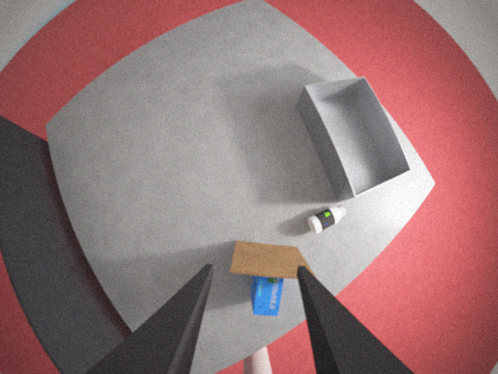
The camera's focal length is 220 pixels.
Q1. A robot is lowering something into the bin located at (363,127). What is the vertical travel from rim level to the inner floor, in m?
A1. 0.103

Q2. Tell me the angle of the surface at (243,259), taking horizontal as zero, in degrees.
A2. 76

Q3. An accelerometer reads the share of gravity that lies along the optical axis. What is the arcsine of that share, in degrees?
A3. 79

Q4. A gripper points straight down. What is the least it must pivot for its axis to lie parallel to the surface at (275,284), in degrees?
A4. 90

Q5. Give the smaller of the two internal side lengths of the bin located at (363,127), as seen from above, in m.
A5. 0.207

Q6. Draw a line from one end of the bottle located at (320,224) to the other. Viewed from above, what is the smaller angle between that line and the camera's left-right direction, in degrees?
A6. 23

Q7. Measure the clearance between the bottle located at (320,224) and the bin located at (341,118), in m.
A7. 0.008

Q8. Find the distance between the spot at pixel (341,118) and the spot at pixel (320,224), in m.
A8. 0.335

